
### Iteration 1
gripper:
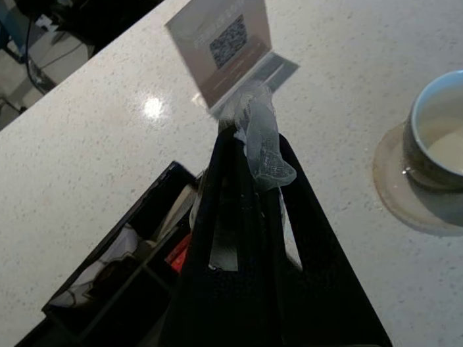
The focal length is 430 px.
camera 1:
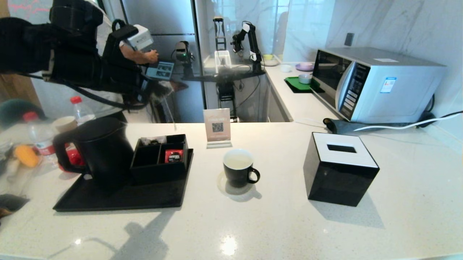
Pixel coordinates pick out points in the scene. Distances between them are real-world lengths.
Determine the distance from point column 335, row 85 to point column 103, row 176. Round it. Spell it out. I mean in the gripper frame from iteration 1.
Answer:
Twenty-seven centimetres.

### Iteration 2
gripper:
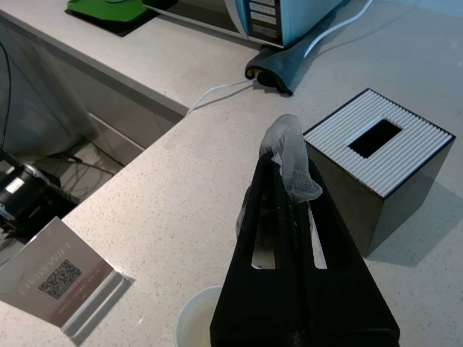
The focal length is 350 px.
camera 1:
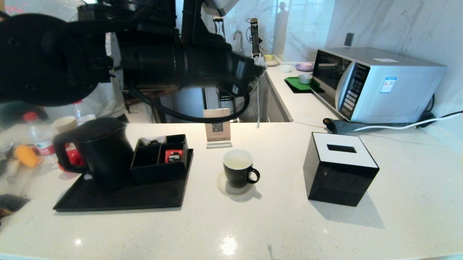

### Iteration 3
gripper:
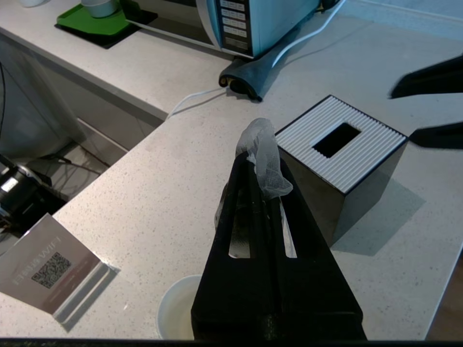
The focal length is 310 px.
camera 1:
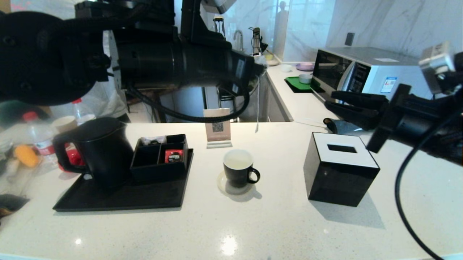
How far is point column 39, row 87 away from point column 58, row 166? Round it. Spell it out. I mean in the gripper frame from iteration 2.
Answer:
Thirty-five centimetres.
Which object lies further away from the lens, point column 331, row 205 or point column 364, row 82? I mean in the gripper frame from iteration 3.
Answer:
Point column 364, row 82.
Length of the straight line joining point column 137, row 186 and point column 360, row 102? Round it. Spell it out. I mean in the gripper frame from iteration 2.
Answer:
Forty centimetres.
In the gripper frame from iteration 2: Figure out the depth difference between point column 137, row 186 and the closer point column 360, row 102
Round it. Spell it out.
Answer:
Eighteen centimetres.
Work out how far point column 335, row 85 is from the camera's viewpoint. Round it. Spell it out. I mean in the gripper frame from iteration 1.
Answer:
Forty-six centimetres.
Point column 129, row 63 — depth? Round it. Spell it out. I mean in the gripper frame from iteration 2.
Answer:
Eighty-eight centimetres.
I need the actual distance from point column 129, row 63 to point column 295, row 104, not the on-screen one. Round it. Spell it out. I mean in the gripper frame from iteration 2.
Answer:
Forty-five centimetres.
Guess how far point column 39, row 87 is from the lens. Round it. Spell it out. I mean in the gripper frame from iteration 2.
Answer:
One hundred fifty-eight centimetres.
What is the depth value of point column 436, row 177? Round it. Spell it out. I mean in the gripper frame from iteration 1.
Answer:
Thirty-five centimetres.
